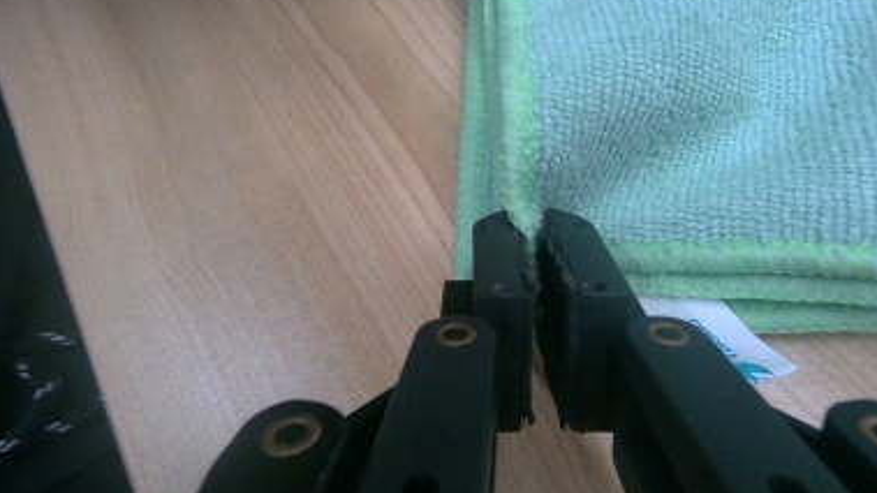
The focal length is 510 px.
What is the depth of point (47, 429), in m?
0.116
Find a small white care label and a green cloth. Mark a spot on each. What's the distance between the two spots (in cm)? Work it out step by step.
Small white care label: at (760, 362), depth ≈ 9.4 cm
Green cloth: at (723, 91), depth ≈ 10.4 cm
Difference across the image ≈ 5.4 cm
Depth difference = 10.4 - 9.4 = 1.0 cm
Straight-line distance = √(difference across the image² + depth difference²) = √(5.4² + 1.0²) = 5.5 cm
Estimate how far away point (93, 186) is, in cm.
13.6
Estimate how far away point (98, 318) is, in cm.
12.1
